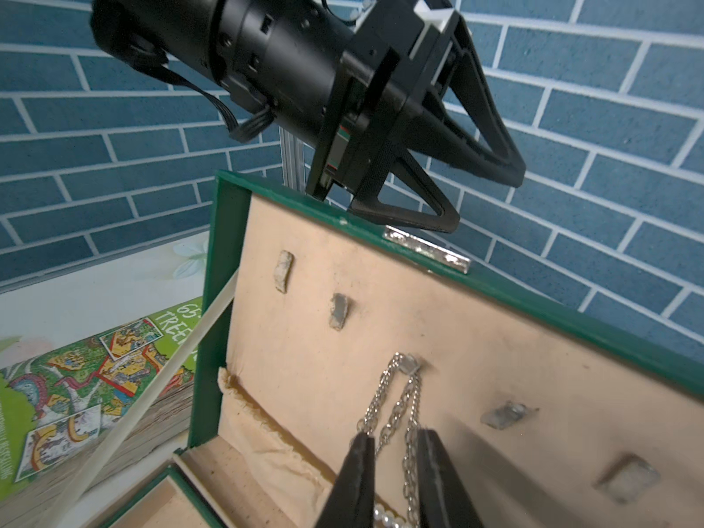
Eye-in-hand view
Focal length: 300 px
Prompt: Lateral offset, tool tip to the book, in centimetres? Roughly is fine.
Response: left: 26

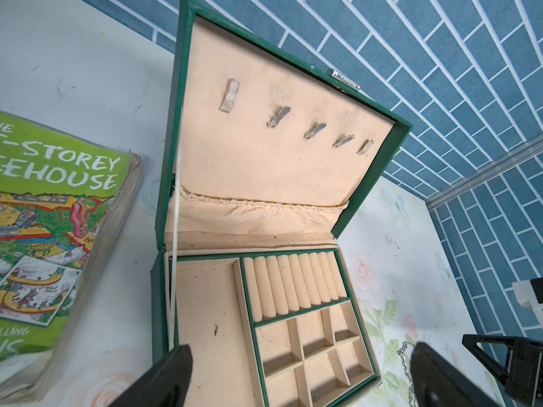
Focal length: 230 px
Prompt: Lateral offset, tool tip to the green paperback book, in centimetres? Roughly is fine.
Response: left: 21

